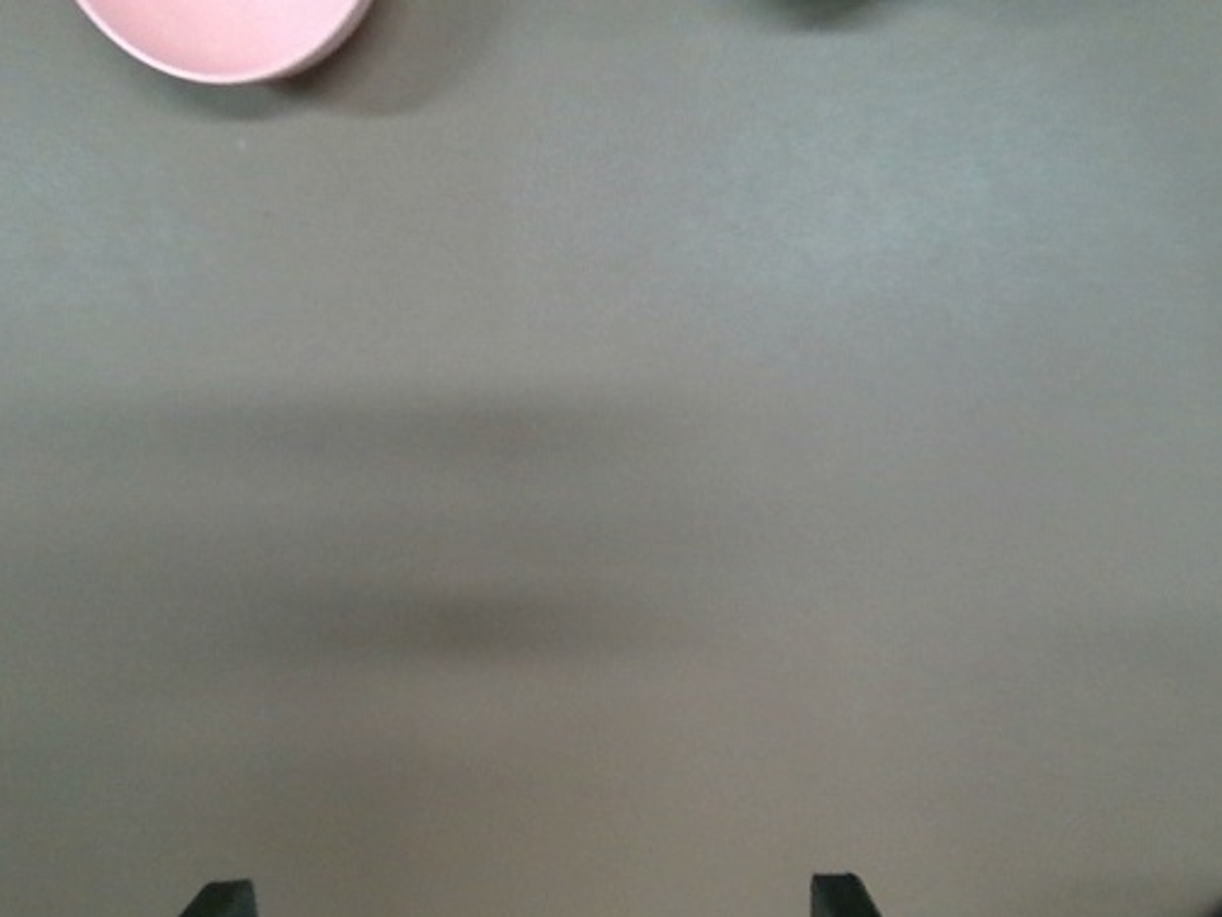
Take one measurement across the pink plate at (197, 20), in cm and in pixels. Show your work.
Actual size ≈ 9.9 cm
Opposite edges: (95, 23), (357, 23)
Apparent size = 357 - 95 = 262 px
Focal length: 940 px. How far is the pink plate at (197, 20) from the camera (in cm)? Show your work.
Distance from the camera = focal length × actual size / apparent size = 940 × 9.9 / 262 = 35.5 cm
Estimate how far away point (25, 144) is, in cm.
42.4
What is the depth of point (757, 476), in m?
0.43
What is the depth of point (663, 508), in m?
0.44
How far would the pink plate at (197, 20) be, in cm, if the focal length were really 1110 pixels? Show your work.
Distance from the camera = focal length × actual size / apparent size = 1110 × 9.9 / 262 = 41.9 cm
